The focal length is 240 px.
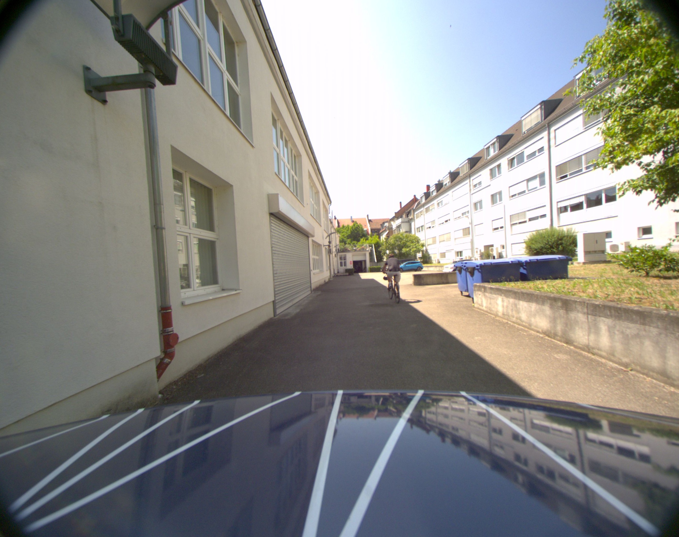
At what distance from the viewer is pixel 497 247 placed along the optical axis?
89.6ft

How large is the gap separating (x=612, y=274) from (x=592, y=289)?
16.9 feet

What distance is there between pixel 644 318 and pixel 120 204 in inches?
245

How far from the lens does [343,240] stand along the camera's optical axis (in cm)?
7016

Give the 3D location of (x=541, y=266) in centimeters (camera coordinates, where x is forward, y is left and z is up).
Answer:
(656, -552, 12)

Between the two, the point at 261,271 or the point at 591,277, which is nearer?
the point at 261,271

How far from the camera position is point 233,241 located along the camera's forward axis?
5.10m

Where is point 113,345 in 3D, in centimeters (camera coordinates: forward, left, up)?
(236, 225, -73)

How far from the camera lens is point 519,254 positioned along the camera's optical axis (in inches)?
982

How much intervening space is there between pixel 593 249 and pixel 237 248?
17.3 m

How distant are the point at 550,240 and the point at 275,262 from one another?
1840cm

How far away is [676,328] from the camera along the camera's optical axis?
2480 mm

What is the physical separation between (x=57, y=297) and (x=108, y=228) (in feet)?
2.55

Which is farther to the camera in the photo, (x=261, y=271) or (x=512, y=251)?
(x=512, y=251)

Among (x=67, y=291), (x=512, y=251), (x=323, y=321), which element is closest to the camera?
(x=67, y=291)

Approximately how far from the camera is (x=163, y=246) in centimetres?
324

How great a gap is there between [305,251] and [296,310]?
13.7 feet

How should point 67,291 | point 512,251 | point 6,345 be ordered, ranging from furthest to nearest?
point 512,251
point 67,291
point 6,345

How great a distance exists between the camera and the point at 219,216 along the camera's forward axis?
5.07m

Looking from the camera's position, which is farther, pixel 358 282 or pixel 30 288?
pixel 358 282

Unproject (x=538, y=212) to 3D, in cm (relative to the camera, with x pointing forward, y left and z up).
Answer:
(2238, -1860, 547)

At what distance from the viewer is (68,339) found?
79.1 inches

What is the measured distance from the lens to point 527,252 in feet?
68.8
